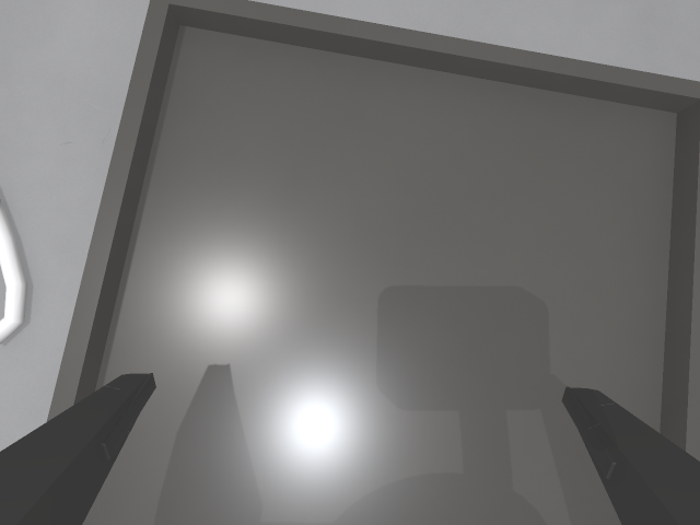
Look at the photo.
Q1. Give me the side offset to the surface at x=24, y=120, measured from the fingertips. [mm] Roughly is fine. Number only. Use signs: + is right.
A1. -127

Q2. For a straight-on approach to the tray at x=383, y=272, what lateral and vertical repositioning does the gripper need first? [mm] Roughly is fine. Number only. Use signs: + is right and up.
A2. (+9, +3)

Q3. In the approach direction, what's the distance between the fingertips and the tray? [mm] Roughly is fine. Number only.
A3. 56

Q4. Distance from the end of the fingers to the surface at x=159, y=196, please. [mm] Roughly is fine. Number only.
A4. 102

Q5. Looking down from my wrist, is the surface at x=58, y=139 off to my left?
A5. Yes.

